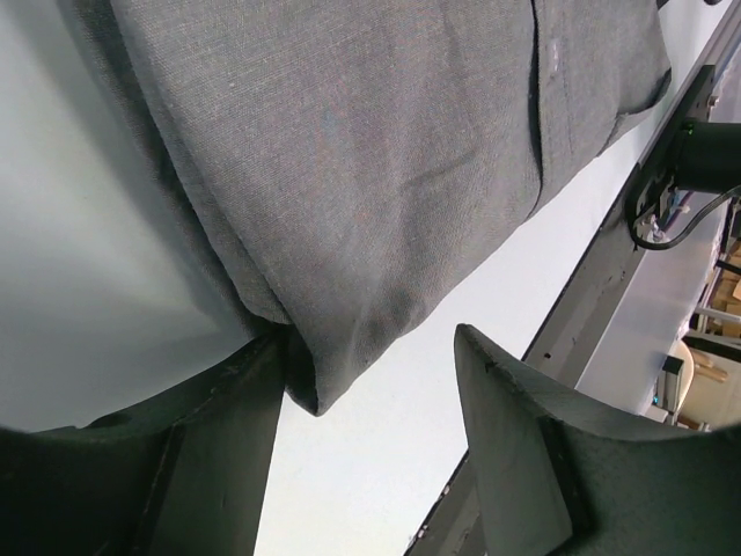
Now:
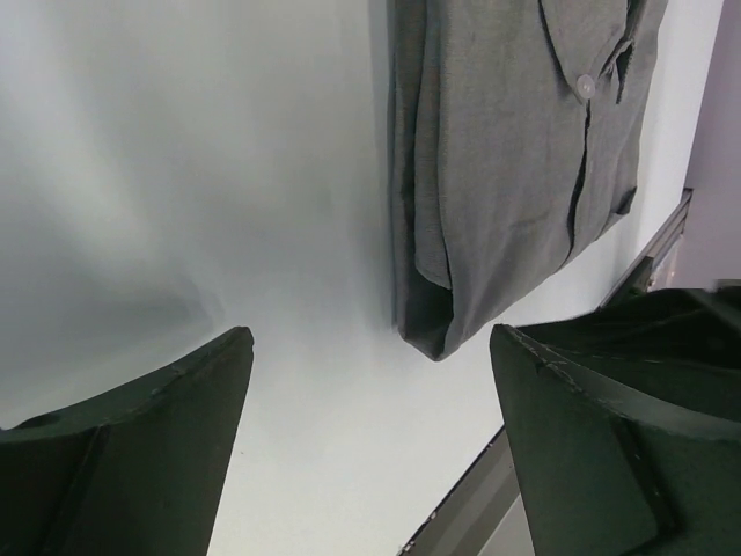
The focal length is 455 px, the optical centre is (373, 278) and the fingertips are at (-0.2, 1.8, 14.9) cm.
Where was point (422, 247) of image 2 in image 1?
[228, 267]
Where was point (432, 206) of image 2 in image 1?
[209, 202]
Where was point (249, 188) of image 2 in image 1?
out of view
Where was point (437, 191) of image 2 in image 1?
[200, 177]
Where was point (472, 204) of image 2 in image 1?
[296, 175]
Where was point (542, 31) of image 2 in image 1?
out of view
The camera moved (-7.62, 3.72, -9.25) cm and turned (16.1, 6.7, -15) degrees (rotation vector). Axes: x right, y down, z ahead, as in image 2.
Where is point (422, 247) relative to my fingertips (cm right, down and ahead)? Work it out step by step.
Same point in image 1: (228, 267)
Lens distortion: small
With the camera's turn undone = (228, 267) rotated by (-16.1, -6.7, 15) degrees = (154, 351)
Parallax in x = 154 − 422 = -268 px
Pixels from centre = 154 − 373 = -219 px
Depth = (focal length × move right − pixels from centre × move ahead) / parallax = (455 × (-7.62) − (-219) × (-9.25)) / (-268) = (-3467.1 − 2025.75) / (-268) = -5492.85 / (-268) = 20.5 cm
Right of the camera = (x − centre x) × depth / focal length = (422 − 373) × 20.5 / 455 = 2.2 cm
Down from the camera = (y − centre y) × depth / focal length = (247 − 278) × 20.5 / 455 = -1.4 cm
From the fingertips = (right, down, depth) − fingertips = (2.2, -1.4, 20.5) − (-0.2, 1.8, 14.9) = (2.4, -3.2, 5.6) cm
Is that point where the fingertips would close? no
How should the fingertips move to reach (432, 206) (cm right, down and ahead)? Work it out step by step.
Same point in image 1: (209, 202)
Lens distortion: small
With the camera's turn undone = (209, 202) rotated by (-16.1, -6.7, 15) degrees = (160, 281)
Parallax in x = 160 − 432 = -272 px
Pixels from centre = 160 − 373 = -213 px
Depth = (focal length × move right − pixels from centre × move ahead) / parallax = (455 × (-7.62) − (-213) × (-9.25)) / (-272) = (-3467.1 − 1970.25) / (-272) = -5437.35 / (-272) = 20.0 cm
Right of the camera = (x − centre x) × depth / focal length = (432 − 373) × 20.0 / 455 = 2.6 cm
Down from the camera = (y − centre y) × depth / focal length = (206 − 278) × 20.0 / 455 = -3.2 cm
From the fingertips = (right, down, depth) − fingertips = (2.6, -3.2, 20.0) − (-0.2, 1.8, 14.9) = (2.8, -5.0, 5.1) cm
Is that point where the fingertips would close? no
